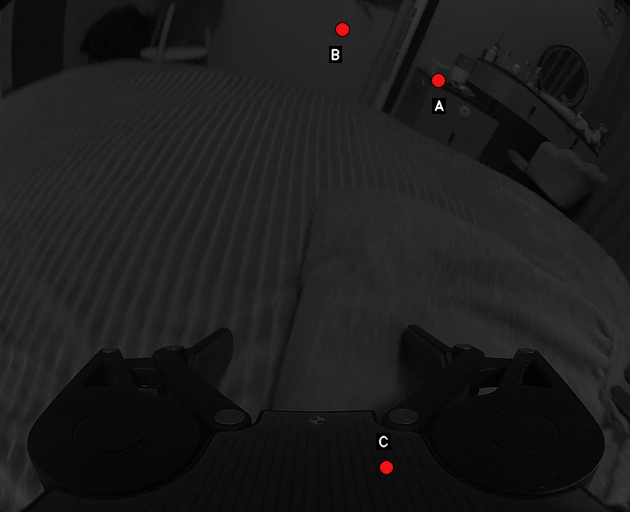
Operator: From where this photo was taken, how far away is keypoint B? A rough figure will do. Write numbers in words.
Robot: one hundred twenty-nine centimetres
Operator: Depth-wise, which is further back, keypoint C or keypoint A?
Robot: keypoint A
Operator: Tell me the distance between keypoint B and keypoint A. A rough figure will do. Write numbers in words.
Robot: sixty-seven centimetres
